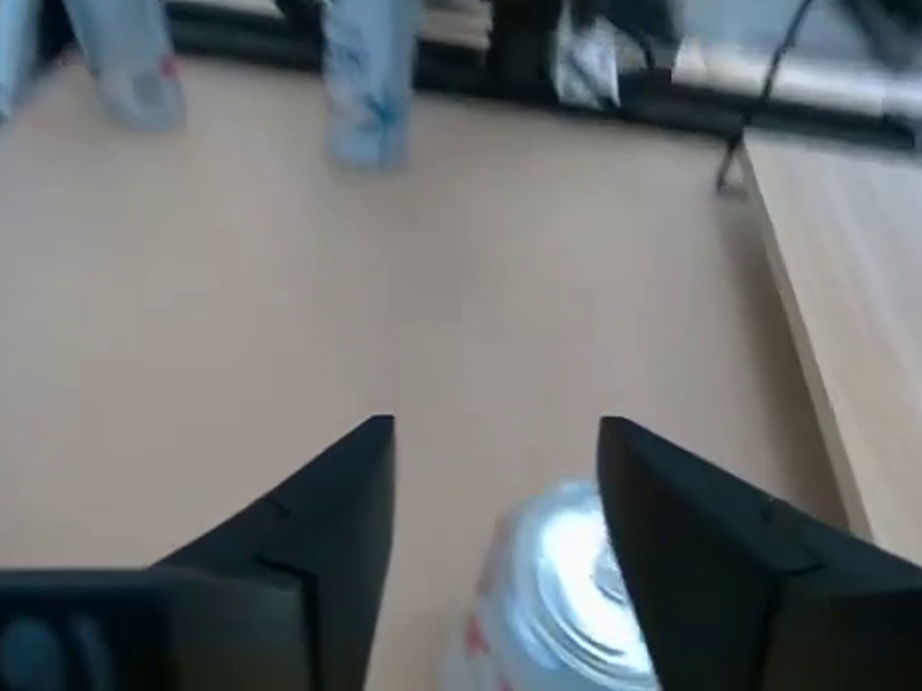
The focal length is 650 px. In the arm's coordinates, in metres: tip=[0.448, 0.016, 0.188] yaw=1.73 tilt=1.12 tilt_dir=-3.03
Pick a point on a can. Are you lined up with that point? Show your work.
Can: at (562, 583)
Going straight down, the gripper lands: below the picture
Gap right in the picture ≈ 0.025 m
Gap up in the picture ≈ 0.001 m
Picture right, in the arm's axes = (cos(yaw), sin(yaw)) = (cos(1.73), sin(1.73)) = (-0.159, 0.987)
Picture up, in the arm's axes = (-sin(yaw), cos(yaw)) = (-0.987, -0.159)
Move = gap right × picture right + gap up × picture up = 0.025 × (-0.159, 0.987) + 0.001 × (-0.987, -0.159) = (-0.005, 0.025) m
New position = tip + move = (0.448, 0.016) + (-0.005, 0.025) = (0.443, 0.041) m
Distance to move = √((-0.005)² + 0.025²) = 0.025 m
Lined up (within 0.02 m)? 0.025 ≥ 0.02, so no
